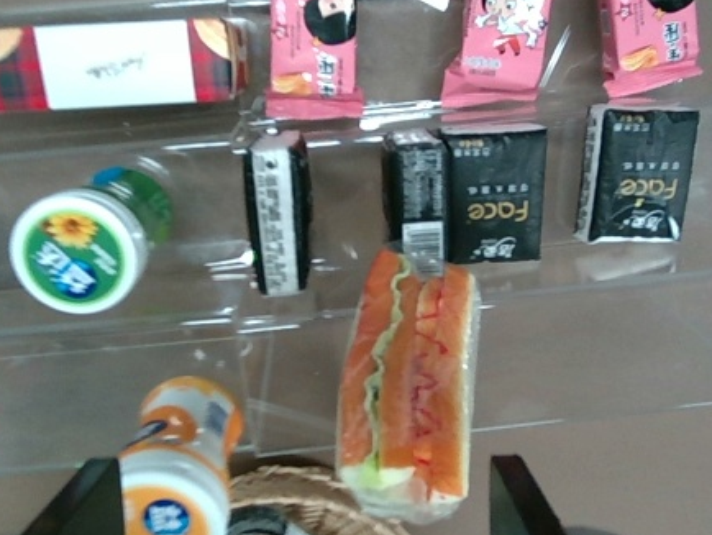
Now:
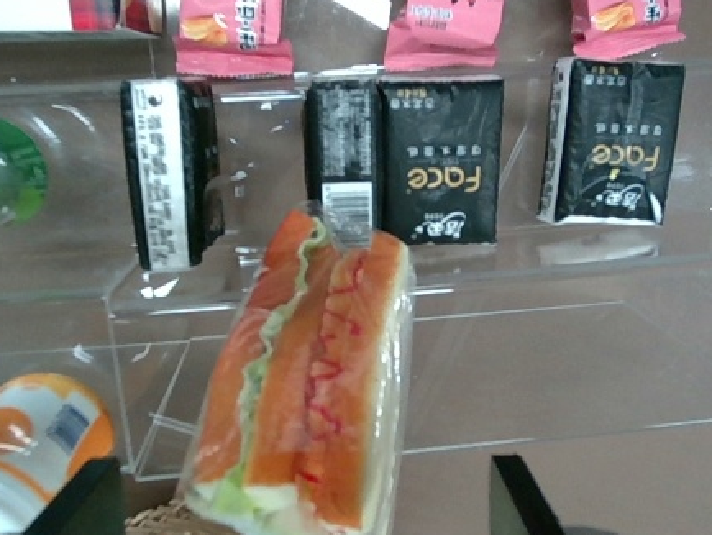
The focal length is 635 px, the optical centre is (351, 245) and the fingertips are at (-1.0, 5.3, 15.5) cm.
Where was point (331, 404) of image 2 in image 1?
[432, 408]
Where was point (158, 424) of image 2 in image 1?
[264, 410]
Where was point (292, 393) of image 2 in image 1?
[403, 400]
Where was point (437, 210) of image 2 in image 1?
[492, 237]
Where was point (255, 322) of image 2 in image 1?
[366, 344]
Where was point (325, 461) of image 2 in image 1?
[433, 449]
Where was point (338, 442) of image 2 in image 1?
[441, 435]
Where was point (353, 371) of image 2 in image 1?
[445, 383]
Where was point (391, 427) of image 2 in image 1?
[473, 421]
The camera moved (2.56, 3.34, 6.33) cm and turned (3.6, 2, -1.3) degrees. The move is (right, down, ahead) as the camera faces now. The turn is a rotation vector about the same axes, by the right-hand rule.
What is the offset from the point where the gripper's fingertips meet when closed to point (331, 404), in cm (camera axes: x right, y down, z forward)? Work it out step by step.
Match in image 1: (432, 408)
Lens distortion: small
With the camera's turn undone = (432, 408) rotated by (-3.6, -2, 1.3) degrees = (407, 452)
Parallax in x = 407 - 331 = 76 px
Pixels from centre = 407 - 351 = 56 px
Depth = (focal length · move right - pixels from centre · move ahead) / parallax = (635 · 2.56 - 56 · 6.33) / 76 = (1625.6 - 354.48) / 76 = 1271.12 / 76 = 16.7 cm
Right of the camera = (x - centre x) · depth / focal length = (331 - 351) · 16.7 / 635 = -0.5 cm
Down from the camera = (y - centre y) · depth / focal length = (404 - 245) · 16.7 / 635 = 4.2 cm
From the fingertips = (right, down, depth) - fingertips = (-0.5, 4.2, 16.7) - (-1.0, 5.3, 15.5) = (0.5, -1.1, 1.2) cm
Would the fingertips close on that exact spot? maybe
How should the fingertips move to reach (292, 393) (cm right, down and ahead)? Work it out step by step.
Match in image 1: (403, 400)
Lens distortion: small
With the camera's turn undone = (403, 400) rotated by (-3.6, -2, 1.3) degrees = (377, 444)
Parallax in x = 377 - 292 = 85 px
Pixels from centre = 377 - 351 = 26 px
Depth = (focal length · move right - pixels from centre · move ahead) / parallax = (635 · 2.56 - 26 · 6.33) / 85 = (1625.6 - 164.58) / 85 = 1461.02 / 85 = 17.2 cm
Right of the camera = (x - centre x) · depth / focal length = (292 - 351) · 17.2 / 635 = -1.6 cm
Down from the camera = (y - centre y) · depth / focal length = (393 - 245) · 17.2 / 635 = 4.0 cm
From the fingertips = (right, down, depth) - fingertips = (-1.6, 4.0, 17.2) - (-1.0, 5.3, 15.5) = (-0.6, -1.3, 1.7) cm
Would the fingertips close on that exact spot? no
